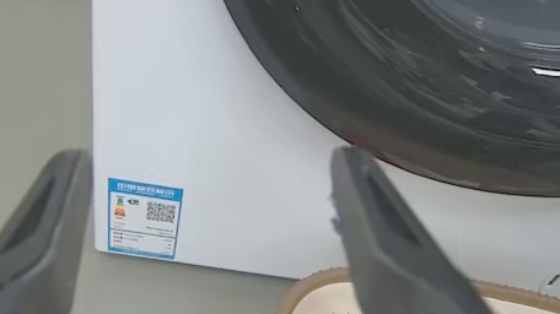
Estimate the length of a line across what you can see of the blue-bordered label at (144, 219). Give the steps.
Physical size ≈ 6.6 cm
Edges: (109, 214), (178, 224)
Size in pixels = √((178 - 109)² + (224 - 214)²) = 70 px
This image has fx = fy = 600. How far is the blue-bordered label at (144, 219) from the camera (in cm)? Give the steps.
Depth = focal length · physical size / size in pixels = 600 · 6.6 / 70 = 56.6 cm
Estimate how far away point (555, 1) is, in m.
0.412
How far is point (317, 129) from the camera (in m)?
0.467
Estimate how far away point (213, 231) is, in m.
0.559
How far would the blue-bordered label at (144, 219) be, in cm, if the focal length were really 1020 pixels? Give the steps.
Depth = focal length · physical size / size in pixels = 1020 · 6.6 / 70 = 96.2 cm
